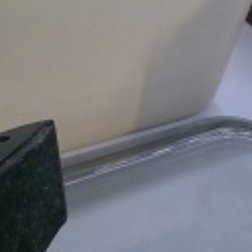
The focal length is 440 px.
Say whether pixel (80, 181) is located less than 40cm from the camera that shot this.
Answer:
yep
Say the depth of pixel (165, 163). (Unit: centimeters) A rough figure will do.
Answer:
19cm
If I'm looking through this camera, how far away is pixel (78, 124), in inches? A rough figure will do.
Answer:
7in
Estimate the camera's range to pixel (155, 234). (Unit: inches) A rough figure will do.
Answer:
6in
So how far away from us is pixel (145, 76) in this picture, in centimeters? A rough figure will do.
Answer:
17cm
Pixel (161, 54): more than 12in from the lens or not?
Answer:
nope
